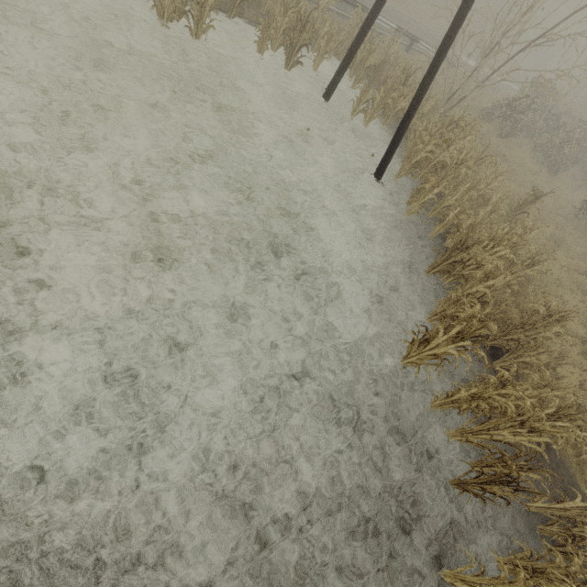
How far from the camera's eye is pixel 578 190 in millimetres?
20391

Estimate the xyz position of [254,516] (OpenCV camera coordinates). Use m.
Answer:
(-0.50, 2.89, 3.79)

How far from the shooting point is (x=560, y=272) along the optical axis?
1173 centimetres

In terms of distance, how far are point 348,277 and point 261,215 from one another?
2380 millimetres

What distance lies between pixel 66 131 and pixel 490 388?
8.76 m

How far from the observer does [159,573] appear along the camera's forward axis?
3.20 metres

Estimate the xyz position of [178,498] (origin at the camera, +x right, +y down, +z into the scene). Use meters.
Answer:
(-1.40, 2.50, 3.57)

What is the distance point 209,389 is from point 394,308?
450 centimetres

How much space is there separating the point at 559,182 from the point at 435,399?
2066cm

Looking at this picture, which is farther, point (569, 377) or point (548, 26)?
point (548, 26)

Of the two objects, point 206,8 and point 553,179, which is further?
point 553,179

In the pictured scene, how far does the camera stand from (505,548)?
16.6 feet

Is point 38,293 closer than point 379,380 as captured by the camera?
Yes

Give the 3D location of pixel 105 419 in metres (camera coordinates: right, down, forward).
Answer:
(-2.34, 1.57, 3.66)

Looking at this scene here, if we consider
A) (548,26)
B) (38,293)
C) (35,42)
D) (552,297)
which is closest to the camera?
(38,293)

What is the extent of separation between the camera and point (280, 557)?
370cm

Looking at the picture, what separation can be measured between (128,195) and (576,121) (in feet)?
95.7

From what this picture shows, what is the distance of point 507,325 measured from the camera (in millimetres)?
7094

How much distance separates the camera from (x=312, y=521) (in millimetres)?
4039

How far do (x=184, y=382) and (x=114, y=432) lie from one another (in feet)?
3.23

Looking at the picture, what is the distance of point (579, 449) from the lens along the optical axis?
6.94m

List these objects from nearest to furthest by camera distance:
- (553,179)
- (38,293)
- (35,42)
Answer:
(38,293) → (35,42) → (553,179)

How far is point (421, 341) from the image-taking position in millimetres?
6008
